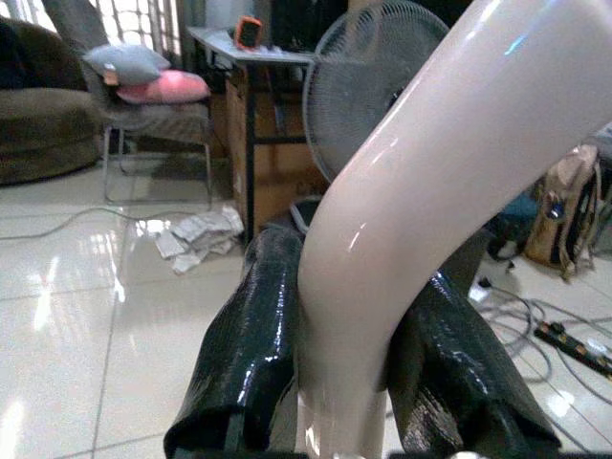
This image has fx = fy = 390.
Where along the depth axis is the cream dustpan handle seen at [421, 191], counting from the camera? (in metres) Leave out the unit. 0.058
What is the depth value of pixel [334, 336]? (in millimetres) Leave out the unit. 67
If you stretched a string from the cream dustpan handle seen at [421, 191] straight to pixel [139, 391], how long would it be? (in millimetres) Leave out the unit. 968
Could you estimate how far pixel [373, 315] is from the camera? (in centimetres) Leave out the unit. 6.5
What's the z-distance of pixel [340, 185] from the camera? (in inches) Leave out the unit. 2.6
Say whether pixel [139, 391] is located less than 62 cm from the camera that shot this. No.
